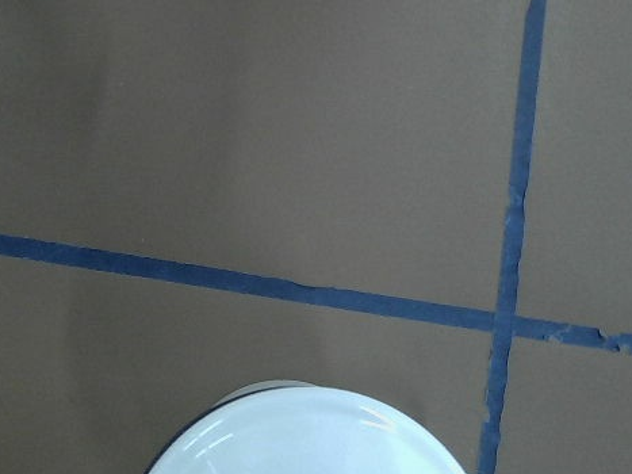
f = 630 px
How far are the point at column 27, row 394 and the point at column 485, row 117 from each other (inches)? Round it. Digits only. 10
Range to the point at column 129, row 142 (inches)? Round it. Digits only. 12
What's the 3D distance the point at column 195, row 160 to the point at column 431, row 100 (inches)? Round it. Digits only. 5
